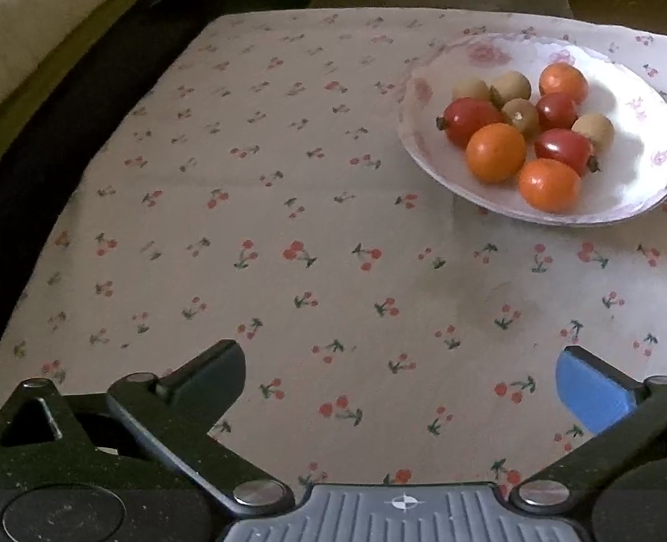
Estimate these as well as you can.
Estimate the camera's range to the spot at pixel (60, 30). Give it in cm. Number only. 28.0
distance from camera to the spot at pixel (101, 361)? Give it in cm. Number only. 23.8
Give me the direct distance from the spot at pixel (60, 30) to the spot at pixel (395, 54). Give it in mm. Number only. 269
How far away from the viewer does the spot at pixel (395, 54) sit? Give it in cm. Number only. 36.6
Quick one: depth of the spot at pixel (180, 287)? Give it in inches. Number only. 10.2
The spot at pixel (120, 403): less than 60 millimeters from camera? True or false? false
